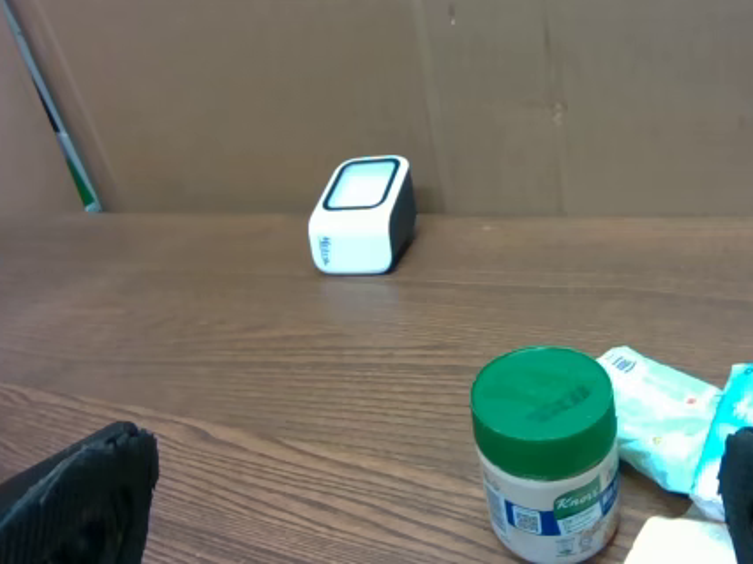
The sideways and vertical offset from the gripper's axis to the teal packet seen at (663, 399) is 0.121 m right and 0.144 m down.
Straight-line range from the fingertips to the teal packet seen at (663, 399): 0.266 m.
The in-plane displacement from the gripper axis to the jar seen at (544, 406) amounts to 0.041 m right and 0.098 m down.
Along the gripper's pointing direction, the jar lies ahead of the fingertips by 0.128 m.
